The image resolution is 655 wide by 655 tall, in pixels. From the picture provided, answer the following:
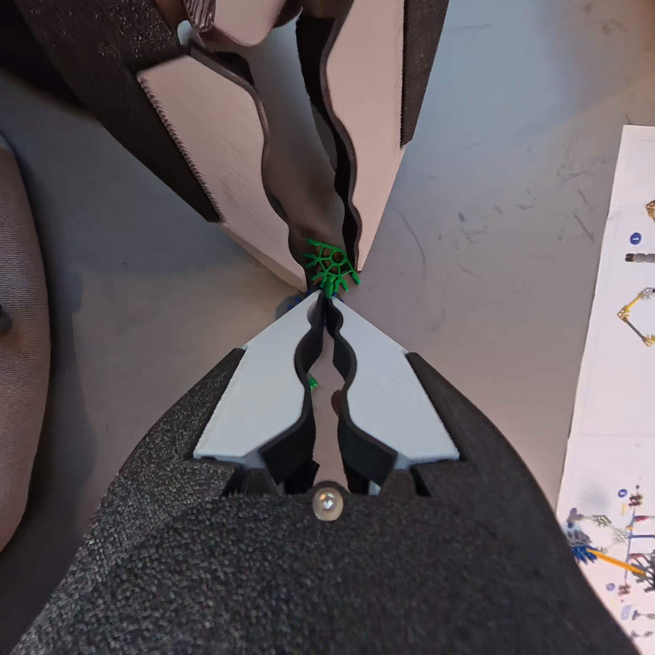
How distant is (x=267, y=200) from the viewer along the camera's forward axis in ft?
0.314

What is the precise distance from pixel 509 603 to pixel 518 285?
16.5 centimetres

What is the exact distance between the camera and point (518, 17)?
0.142m

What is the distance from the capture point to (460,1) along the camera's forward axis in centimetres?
14.0

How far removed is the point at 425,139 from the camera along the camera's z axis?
0.149 m

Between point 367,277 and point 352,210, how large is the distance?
2.08 inches

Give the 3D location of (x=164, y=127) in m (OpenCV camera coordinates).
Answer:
(-0.042, -0.052, 0.072)

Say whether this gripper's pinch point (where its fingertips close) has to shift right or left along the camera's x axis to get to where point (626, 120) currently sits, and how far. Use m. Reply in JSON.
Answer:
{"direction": "right", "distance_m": 0.166}

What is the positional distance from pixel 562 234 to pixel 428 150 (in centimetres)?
9.2

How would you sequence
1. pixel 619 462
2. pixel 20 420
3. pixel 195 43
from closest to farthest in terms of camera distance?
pixel 195 43
pixel 20 420
pixel 619 462

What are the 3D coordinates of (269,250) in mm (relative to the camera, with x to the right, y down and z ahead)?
(-24, -31, 112)

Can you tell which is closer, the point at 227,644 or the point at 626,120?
the point at 227,644

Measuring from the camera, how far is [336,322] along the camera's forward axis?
0.120m

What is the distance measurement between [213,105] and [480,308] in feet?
0.526

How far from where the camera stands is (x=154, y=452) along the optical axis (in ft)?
0.211

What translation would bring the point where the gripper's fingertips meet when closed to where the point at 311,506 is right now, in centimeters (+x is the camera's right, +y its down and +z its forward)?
(-0.3, 4.8, -10.1)

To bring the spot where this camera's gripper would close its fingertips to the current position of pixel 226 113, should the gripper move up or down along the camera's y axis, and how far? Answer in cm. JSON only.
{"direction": "up", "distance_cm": 4.3}

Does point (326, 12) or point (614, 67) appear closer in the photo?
point (326, 12)

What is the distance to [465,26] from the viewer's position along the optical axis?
141mm

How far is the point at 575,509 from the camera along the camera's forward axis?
0.190 m

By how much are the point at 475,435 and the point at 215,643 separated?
6.3cm

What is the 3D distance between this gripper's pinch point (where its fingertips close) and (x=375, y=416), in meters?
0.089

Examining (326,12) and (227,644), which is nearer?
(227,644)

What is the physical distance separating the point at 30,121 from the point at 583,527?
41.3cm

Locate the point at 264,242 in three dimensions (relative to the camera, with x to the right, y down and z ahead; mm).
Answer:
(-25, -33, 108)

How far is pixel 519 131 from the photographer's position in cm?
15.0

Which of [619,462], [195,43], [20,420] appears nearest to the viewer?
[195,43]
